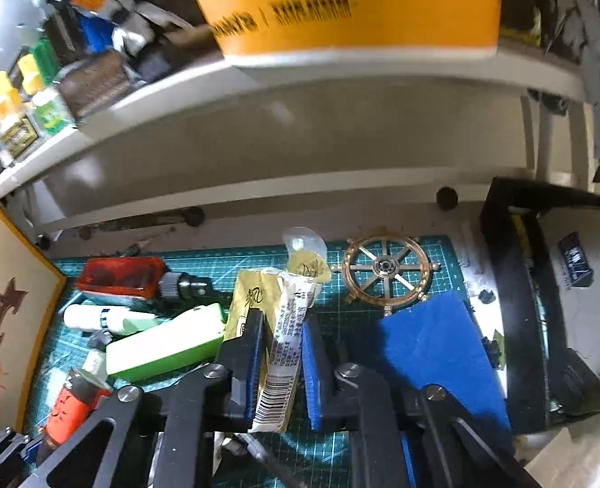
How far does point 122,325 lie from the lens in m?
0.168

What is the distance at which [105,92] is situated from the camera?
0.362 ft

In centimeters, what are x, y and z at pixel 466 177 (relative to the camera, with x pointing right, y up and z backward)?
(14.5, 5.7, -20.6)

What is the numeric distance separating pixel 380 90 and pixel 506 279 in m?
0.165

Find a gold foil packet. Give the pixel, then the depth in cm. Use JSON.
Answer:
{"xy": [282, 344], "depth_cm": 11.2}

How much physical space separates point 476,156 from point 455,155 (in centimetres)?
2.7

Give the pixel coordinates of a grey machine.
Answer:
(588, 291)

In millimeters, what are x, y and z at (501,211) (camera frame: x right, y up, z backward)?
(143, 23, -158)

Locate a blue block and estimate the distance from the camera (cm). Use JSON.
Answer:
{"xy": [436, 354], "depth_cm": 13.2}

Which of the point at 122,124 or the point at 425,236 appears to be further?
the point at 425,236

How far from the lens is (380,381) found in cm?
7.3

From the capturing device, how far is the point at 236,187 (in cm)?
23.4

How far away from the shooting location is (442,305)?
0.484 feet

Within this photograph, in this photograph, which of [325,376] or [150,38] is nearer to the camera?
[325,376]

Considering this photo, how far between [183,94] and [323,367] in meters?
0.125

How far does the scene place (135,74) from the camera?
116mm

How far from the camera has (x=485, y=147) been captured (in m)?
0.206

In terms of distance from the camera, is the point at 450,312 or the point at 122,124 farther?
the point at 450,312

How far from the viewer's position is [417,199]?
0.216 metres

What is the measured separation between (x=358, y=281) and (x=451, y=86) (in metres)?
0.178
